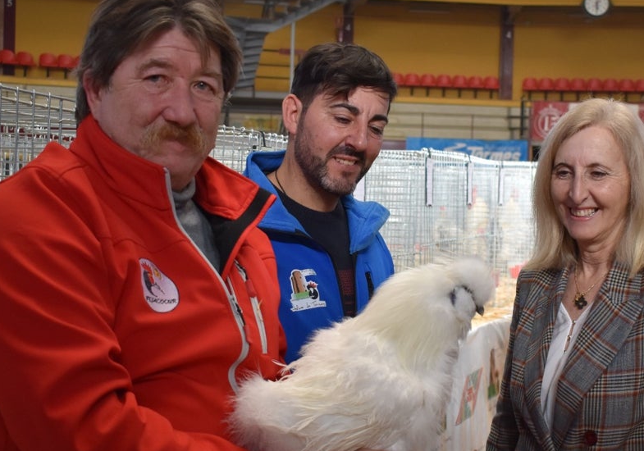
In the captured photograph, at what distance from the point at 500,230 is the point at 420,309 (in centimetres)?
662

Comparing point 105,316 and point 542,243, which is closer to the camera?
point 105,316

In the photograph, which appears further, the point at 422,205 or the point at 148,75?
the point at 422,205

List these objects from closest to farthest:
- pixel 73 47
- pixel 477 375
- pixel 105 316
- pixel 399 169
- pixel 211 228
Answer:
pixel 105 316 < pixel 211 228 < pixel 477 375 < pixel 399 169 < pixel 73 47

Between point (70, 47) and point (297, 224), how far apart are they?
807 inches

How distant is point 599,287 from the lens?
1.93 m

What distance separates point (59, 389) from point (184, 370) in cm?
23

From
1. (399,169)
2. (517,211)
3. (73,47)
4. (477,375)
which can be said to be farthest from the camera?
(73,47)

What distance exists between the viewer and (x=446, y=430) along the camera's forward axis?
3689 millimetres

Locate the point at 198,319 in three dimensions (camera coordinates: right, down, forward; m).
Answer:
(-0.19, 0.15, 1.27)

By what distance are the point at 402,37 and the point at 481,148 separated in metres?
5.78

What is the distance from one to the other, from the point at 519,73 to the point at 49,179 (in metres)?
22.8

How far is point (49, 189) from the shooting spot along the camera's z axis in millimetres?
1166

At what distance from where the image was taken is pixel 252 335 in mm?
1381

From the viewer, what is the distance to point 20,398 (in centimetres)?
107

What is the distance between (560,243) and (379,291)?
2.49ft

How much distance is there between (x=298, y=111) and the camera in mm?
2179

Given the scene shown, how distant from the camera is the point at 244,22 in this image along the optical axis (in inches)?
753

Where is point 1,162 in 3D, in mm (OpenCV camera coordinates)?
(-1160, -226, 3037)

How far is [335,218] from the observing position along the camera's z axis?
84.8 inches

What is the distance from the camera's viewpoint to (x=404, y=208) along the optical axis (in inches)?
219

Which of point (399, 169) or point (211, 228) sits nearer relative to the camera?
point (211, 228)

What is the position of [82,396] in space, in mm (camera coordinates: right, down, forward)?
(-310, 223, 1072)
